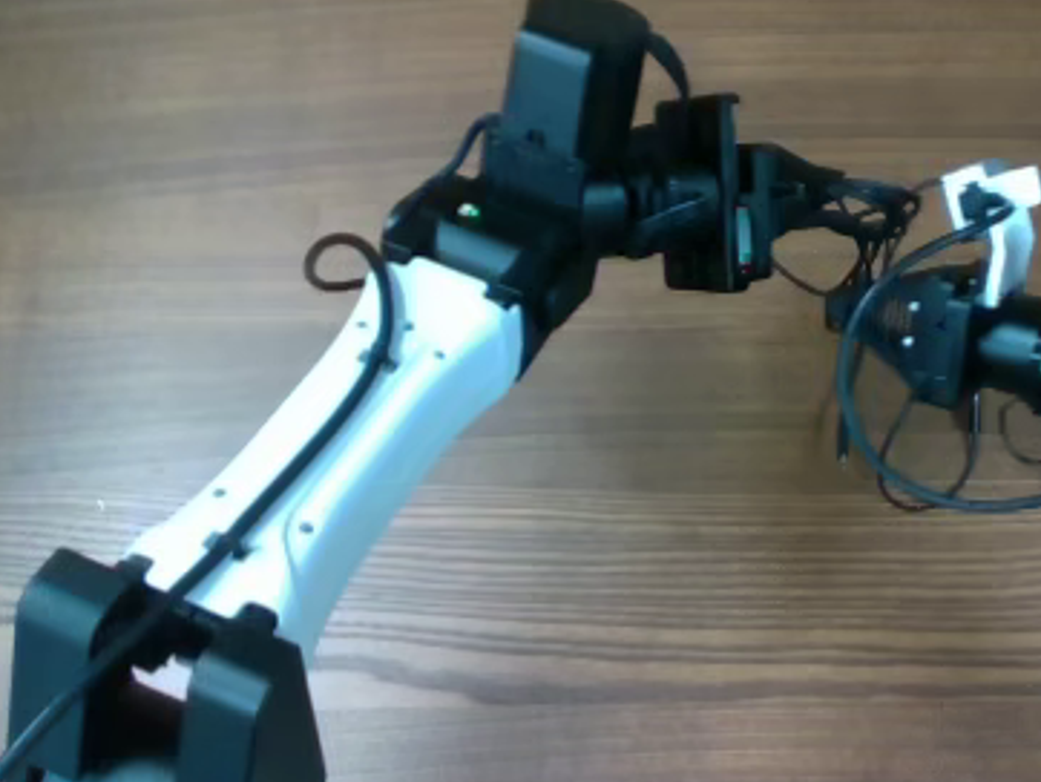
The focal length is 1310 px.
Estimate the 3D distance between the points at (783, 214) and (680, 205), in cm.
6.2
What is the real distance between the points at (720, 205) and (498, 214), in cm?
14.0
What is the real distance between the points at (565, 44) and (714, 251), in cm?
15.6
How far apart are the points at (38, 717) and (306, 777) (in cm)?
9.0
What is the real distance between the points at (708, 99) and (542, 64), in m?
0.124
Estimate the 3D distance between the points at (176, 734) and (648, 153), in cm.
34.6
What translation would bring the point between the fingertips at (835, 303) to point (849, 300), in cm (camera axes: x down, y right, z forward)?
-0.1, 0.7, -1.3
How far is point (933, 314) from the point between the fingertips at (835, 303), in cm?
7.5
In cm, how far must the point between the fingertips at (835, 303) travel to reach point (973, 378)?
10.2
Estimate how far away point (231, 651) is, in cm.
41.9
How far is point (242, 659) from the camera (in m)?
0.417
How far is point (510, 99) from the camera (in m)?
0.580
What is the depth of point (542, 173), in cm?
59.4
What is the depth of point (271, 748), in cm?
42.7
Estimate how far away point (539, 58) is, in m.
0.566
